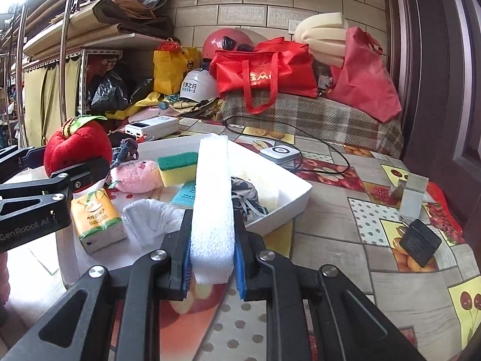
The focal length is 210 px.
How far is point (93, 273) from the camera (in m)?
0.06
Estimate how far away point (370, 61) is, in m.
0.51
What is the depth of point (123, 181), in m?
0.25
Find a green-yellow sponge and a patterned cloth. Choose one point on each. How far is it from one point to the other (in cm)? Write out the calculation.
Green-yellow sponge: at (178, 168), depth ≈ 25.4 cm
Patterned cloth: at (249, 200), depth ≈ 21.5 cm
Difference across the image ≈ 8.7 cm
Depth difference = 25.4 - 21.5 = 3.9 cm
Total distance = √(difference across the image² + depth difference²) = √(8.7² + 3.9²) = 9.5 cm
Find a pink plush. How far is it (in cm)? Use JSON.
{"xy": [138, 176], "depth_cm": 25.9}
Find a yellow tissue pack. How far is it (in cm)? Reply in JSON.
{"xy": [97, 220], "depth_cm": 18.4}
